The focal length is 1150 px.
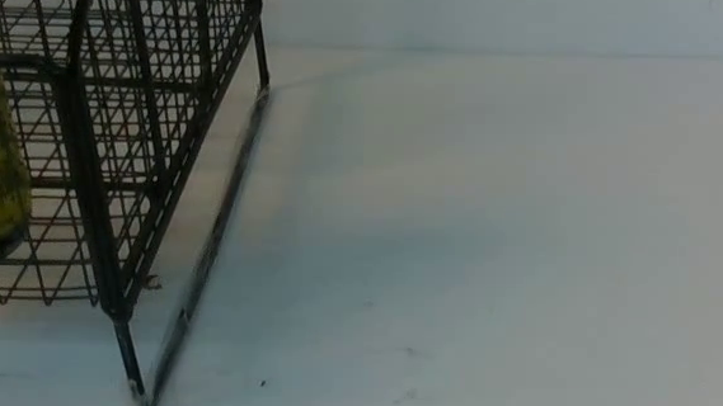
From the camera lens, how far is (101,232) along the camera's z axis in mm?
330

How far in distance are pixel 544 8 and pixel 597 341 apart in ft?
0.749

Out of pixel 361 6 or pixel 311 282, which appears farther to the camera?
pixel 361 6

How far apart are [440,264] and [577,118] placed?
13.1cm

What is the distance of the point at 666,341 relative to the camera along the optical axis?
0.371 meters

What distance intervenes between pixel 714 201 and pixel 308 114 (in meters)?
0.183

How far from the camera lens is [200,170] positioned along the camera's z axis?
18.82 inches

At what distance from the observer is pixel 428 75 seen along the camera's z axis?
0.552 metres

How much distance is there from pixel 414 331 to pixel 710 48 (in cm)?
25.6

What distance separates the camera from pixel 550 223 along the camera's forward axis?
0.436m

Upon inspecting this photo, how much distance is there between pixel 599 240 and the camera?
0.425 metres

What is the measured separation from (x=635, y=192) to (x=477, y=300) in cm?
9.8

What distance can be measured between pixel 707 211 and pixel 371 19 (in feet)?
0.676

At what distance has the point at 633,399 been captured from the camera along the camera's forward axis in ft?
1.136

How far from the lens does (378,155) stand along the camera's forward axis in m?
0.487

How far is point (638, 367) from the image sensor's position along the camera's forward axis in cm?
36.0

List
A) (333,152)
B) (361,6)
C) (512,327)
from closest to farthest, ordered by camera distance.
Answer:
(512,327)
(333,152)
(361,6)

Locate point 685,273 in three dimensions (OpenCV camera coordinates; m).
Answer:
(0.116, 0.025, 0.404)

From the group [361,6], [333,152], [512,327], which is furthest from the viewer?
[361,6]

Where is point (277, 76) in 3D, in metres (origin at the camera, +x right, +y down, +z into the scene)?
(-0.039, -0.059, 0.557)

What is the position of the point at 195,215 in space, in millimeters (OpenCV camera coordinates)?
(-63, 5, 449)

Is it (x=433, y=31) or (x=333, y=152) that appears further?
(x=433, y=31)
